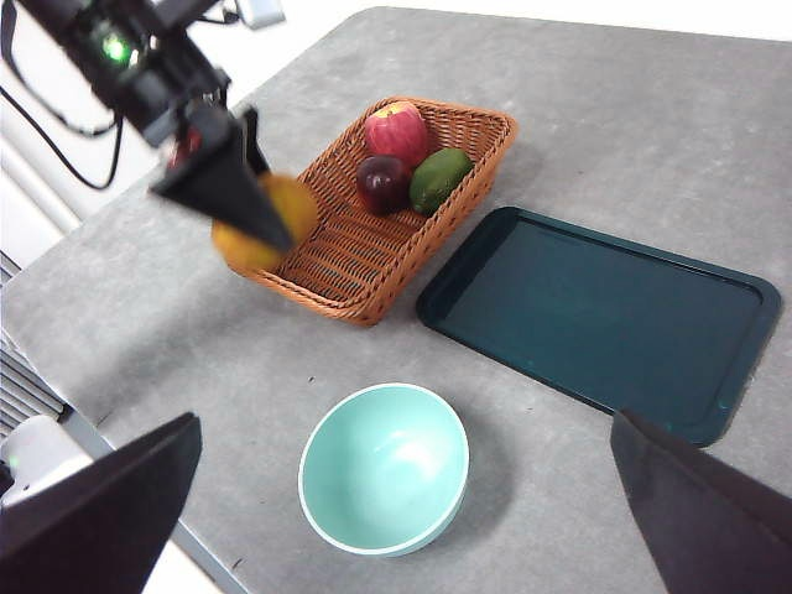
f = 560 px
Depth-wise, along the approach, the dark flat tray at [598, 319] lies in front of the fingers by 0.324 metres.
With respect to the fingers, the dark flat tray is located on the right.
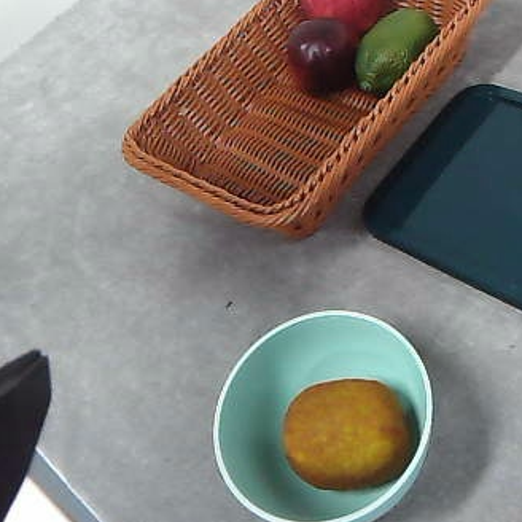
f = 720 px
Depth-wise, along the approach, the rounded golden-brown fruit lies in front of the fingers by 0.210 metres.
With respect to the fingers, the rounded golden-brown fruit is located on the right.
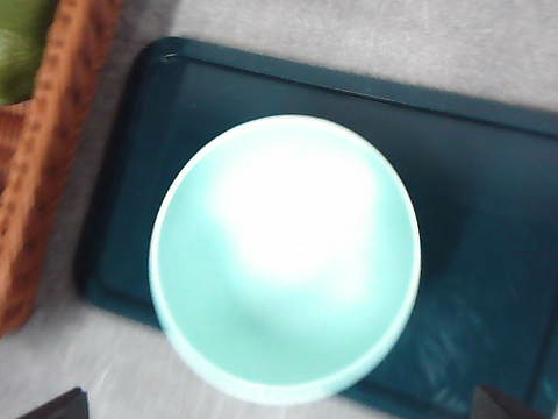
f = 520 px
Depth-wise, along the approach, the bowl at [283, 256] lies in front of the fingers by 0.157 metres.
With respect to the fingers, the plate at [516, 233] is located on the right.
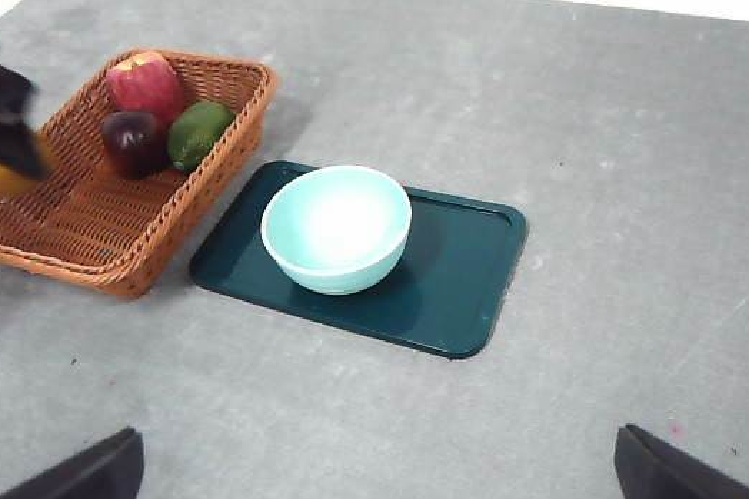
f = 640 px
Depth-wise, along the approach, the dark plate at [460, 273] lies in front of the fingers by 0.400 metres.
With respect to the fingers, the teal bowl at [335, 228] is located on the left.
